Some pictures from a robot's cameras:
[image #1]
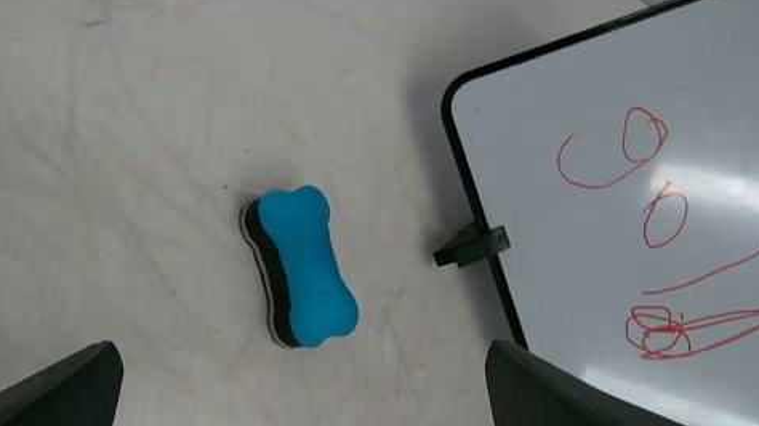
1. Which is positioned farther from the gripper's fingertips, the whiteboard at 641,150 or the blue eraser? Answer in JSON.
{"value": "whiteboard"}
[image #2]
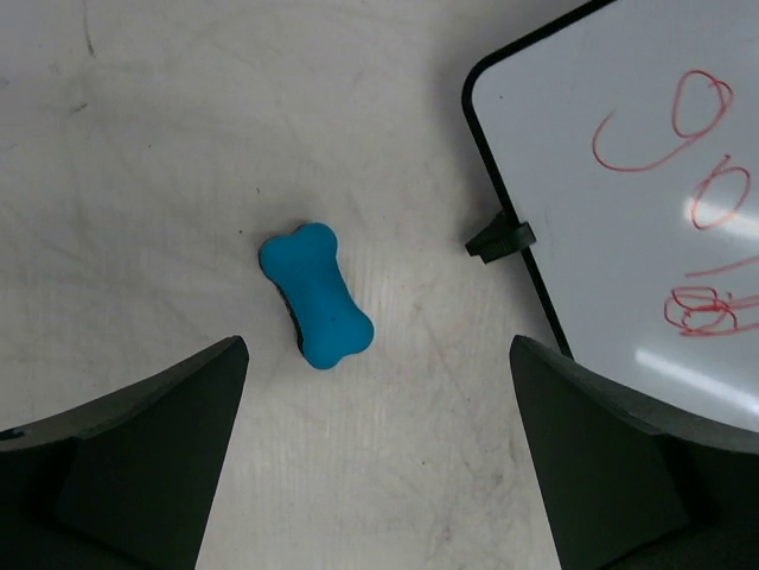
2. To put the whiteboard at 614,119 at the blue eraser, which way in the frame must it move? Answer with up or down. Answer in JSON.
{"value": "down"}
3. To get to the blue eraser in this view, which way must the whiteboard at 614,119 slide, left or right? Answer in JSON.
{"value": "left"}
